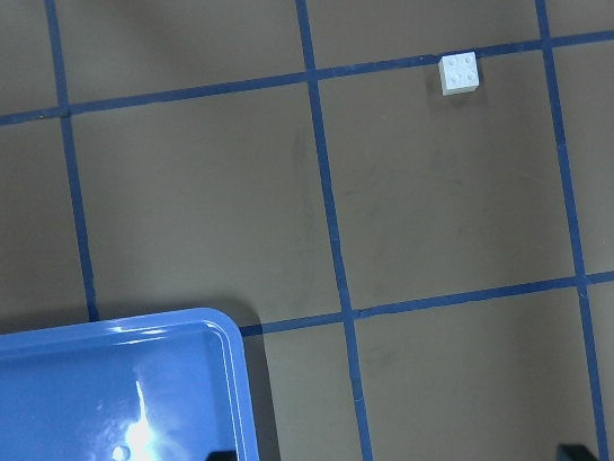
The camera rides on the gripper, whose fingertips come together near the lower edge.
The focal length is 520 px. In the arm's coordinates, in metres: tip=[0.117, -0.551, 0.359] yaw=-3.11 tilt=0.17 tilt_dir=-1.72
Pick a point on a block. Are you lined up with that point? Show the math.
Block: pixel (459, 68)
Going straight down, the gripper lands at: (358, 350)
Gap right in the image ≈ 0.101 m
Gap up in the image ≈ 0.269 m
Image right, in the arm's axes = (cos(yaw), sin(yaw)) = (cos(-3.11), sin(-3.11)) = (-1.000, -0.032)
Image up, in the arm's axes = (-sin(yaw), cos(yaw)) = (0.032, -1.000)
Move = gap right × image right + gap up × image up = 0.101 × (-1.000, -0.032) + 0.269 × (0.032, -1.000) = (-0.092, -0.272) m
Goal = tip + move = (0.117, -0.551) + (-0.092, -0.272) = (0.025, -0.823) m
Length of the move = √((-0.092)² + (-0.272)²) = 0.287 m
Lined up (within 0.02 m)? 0.287 ≥ 0.02, so no
